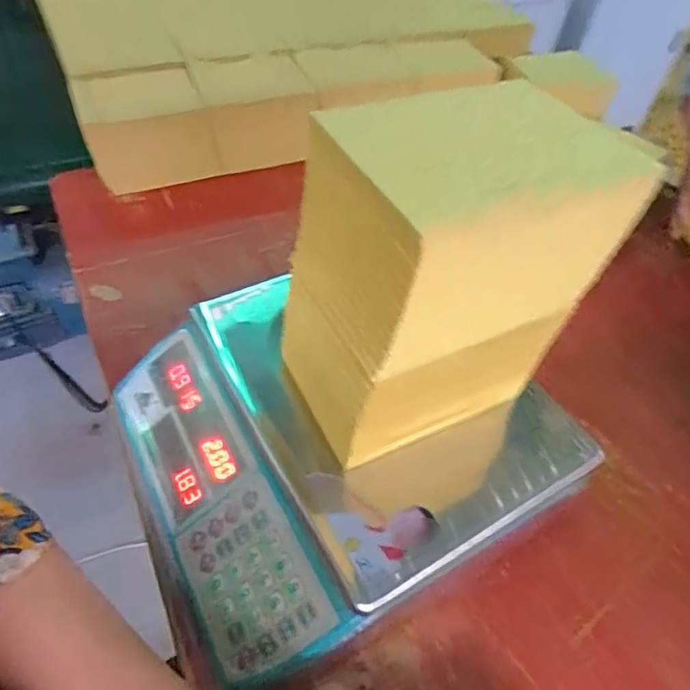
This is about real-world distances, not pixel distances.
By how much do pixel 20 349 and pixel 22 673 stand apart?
1.169 metres

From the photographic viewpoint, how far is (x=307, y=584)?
35.5cm

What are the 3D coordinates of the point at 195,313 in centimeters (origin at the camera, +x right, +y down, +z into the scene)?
(-13.6, -2.8, 47.8)

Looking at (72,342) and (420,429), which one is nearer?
(420,429)

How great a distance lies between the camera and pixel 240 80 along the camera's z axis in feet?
2.647

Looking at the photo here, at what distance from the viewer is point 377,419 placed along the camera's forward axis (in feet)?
1.125

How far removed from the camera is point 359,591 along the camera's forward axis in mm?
330

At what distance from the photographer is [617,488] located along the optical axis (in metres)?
0.496

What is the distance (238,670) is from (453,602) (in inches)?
6.68

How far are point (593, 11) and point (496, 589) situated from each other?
2443mm

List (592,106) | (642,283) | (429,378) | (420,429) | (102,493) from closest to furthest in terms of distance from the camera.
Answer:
(429,378) < (420,429) < (642,283) < (592,106) < (102,493)

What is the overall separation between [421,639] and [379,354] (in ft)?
0.794

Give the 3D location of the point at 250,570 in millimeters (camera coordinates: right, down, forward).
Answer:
(-67, 160, 373)

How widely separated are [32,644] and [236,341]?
258 mm

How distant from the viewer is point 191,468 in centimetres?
43.1

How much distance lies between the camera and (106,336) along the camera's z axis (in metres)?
0.712

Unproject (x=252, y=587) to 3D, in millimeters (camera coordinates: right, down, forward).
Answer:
(-65, 170, 368)

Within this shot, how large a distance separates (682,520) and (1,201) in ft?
3.036

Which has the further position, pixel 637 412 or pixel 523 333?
pixel 637 412

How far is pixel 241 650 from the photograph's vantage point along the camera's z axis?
353 mm

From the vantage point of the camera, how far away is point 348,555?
0.343 metres

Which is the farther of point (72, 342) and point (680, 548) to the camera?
point (72, 342)

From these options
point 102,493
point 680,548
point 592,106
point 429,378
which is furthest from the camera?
point 102,493
